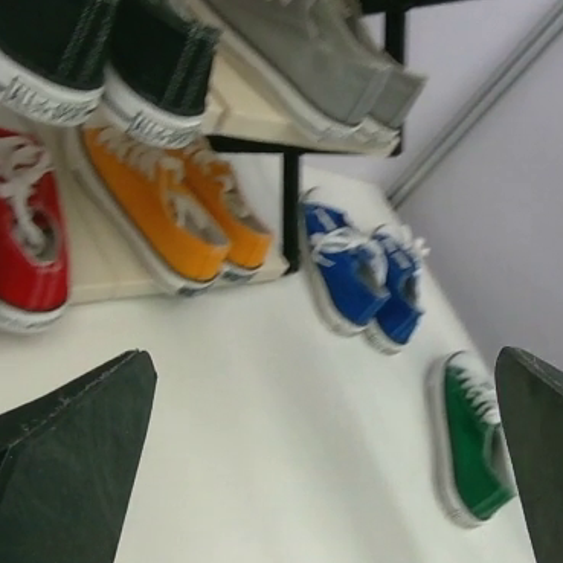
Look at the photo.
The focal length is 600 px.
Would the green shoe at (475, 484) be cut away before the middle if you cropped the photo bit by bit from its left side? no
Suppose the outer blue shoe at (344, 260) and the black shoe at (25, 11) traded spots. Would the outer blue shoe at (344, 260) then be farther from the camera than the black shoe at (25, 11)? no
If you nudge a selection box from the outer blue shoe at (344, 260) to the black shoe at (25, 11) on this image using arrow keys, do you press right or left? left
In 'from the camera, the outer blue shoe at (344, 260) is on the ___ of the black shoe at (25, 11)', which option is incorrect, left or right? left
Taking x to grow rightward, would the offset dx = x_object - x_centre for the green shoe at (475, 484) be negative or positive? positive
